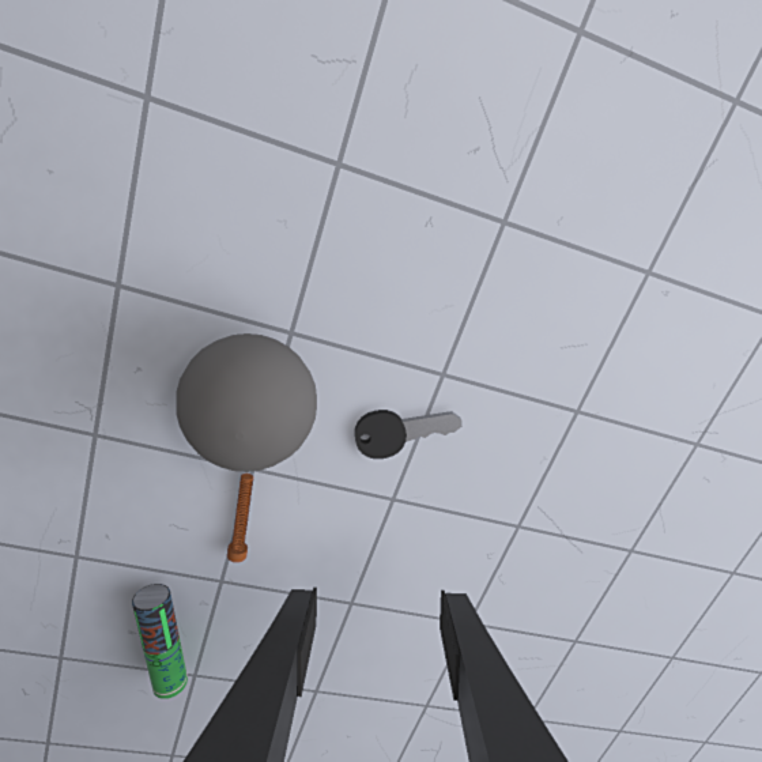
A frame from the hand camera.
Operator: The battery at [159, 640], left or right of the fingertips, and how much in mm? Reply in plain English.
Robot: Roughly 87mm to the left for the battery at [159, 640].
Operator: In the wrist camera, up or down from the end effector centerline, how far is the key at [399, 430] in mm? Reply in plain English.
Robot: Target offset 38mm up.
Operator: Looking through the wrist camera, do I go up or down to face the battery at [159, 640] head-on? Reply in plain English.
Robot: Should be down.
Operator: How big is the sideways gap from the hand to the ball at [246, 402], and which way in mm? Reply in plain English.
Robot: Estimate: 36mm to the left.
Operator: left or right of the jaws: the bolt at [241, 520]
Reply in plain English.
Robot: Confirmed: left.
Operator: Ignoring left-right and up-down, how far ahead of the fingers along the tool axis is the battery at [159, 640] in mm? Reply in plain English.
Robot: 62mm or so.
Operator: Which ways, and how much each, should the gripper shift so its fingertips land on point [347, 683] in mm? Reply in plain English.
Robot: 15mm to the left, 92mm down and 98mm forward from the fingertips.
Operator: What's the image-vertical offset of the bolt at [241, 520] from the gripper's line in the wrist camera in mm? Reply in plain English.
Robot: Nudge it 3mm up.
